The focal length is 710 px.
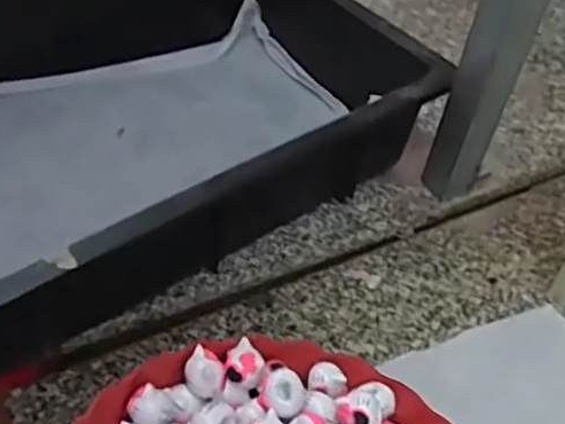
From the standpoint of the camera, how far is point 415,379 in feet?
1.530

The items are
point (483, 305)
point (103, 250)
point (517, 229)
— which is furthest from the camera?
point (517, 229)

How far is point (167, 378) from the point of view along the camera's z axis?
0.385 m

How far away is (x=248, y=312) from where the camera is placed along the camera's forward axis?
49.6 centimetres

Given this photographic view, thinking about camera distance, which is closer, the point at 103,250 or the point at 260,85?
the point at 103,250

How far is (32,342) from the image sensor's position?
0.420 meters

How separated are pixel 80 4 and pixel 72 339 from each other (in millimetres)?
359

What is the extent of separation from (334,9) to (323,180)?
0.581 feet

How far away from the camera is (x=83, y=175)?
1.887ft

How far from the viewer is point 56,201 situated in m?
0.549

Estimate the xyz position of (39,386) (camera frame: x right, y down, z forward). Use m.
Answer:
(-0.154, 0.111, 0.434)

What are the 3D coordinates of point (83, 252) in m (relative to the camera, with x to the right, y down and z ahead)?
(-0.109, 0.023, 0.383)

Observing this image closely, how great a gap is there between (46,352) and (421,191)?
0.323m

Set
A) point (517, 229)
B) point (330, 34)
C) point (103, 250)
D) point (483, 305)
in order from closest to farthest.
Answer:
point (103, 250), point (483, 305), point (517, 229), point (330, 34)

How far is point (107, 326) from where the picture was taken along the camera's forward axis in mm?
467

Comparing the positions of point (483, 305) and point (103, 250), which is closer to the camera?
point (103, 250)

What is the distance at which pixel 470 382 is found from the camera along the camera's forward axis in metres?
0.474

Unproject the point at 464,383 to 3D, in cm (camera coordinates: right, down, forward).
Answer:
(12.1, 11.5, 47.3)

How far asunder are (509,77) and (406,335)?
0.191m

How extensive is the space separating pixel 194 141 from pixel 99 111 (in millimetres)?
86

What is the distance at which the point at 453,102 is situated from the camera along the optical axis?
1.761ft

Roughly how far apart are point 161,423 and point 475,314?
0.254m

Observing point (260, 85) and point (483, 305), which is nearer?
point (483, 305)
